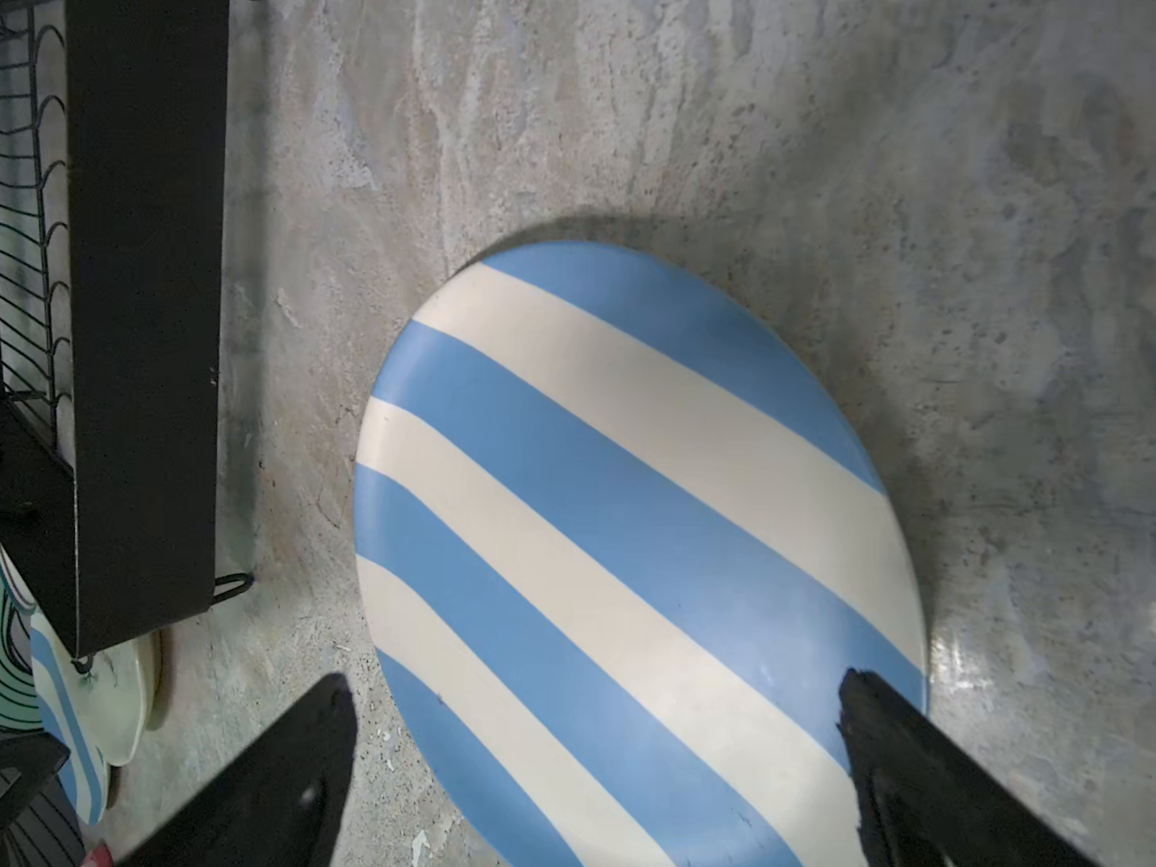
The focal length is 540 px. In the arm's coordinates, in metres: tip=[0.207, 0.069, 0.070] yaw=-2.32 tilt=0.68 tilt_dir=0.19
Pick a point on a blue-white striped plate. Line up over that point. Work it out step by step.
Blue-white striped plate: at (635, 522)
Spot straight below the gripper: (712, 577)
Error right in the image ≈ -0.022 m
Error up in the image ≈ 0.011 m
Image right, in the arm's axes = (cos(yaw), sin(yaw)) = (cos(-2.32), sin(-2.32)) = (-0.681, -0.732)
Image up, in the arm's axes = (-sin(yaw), cos(yaw)) = (0.732, -0.681)
Move = error right × image right + error up × image up = -0.022 × (-0.681, -0.732) + 0.011 × (0.732, -0.681) = (0.023, 0.009) m
Target = tip + move = (0.207, 0.069) + (0.023, 0.009) = (0.230, 0.078) m
Length of the move = √(0.023² + 0.009²) = 0.025 m
Lined up already (within 0.02 m)? 0.025 ≥ 0.02, so no
